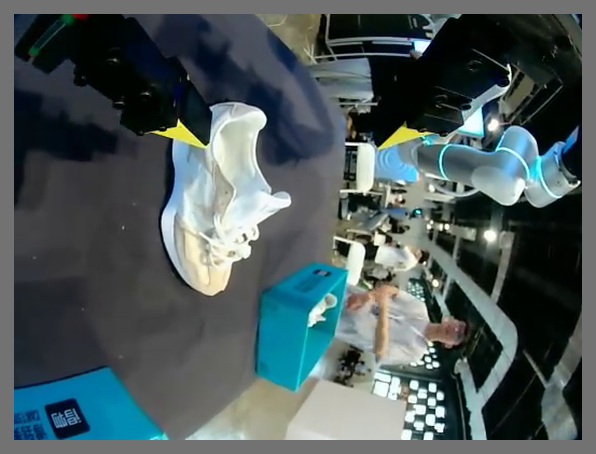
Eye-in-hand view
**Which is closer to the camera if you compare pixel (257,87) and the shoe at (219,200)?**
shoe at (219,200)

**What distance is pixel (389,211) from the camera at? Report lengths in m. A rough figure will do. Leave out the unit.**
3.47

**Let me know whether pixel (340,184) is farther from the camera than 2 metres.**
no

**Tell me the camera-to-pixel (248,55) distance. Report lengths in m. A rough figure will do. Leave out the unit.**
0.35

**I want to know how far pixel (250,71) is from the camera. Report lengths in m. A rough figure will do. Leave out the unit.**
0.37

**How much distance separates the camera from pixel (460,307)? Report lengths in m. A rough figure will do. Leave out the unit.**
5.28

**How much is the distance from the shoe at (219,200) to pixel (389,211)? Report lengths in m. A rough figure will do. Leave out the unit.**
3.59

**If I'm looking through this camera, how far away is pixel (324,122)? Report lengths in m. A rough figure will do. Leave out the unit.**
0.76

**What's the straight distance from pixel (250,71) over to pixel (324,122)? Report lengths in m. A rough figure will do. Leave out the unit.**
0.44

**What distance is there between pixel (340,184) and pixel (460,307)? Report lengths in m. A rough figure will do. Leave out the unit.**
6.91

